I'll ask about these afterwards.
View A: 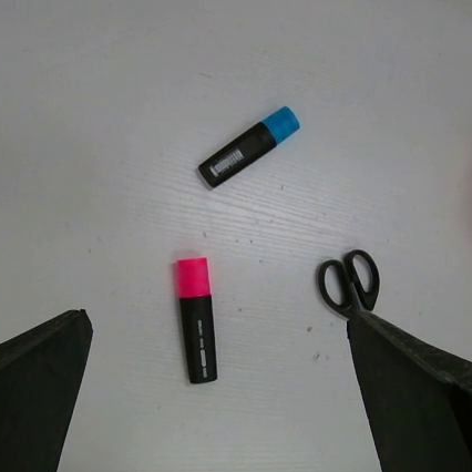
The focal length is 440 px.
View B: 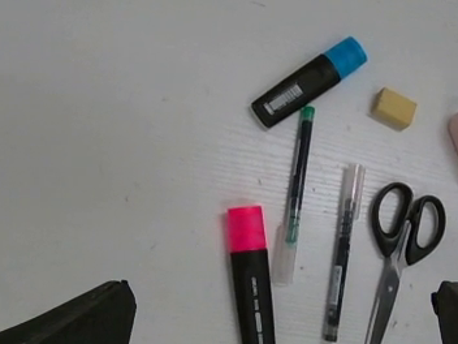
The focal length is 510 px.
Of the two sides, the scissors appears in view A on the right.
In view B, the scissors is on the right.
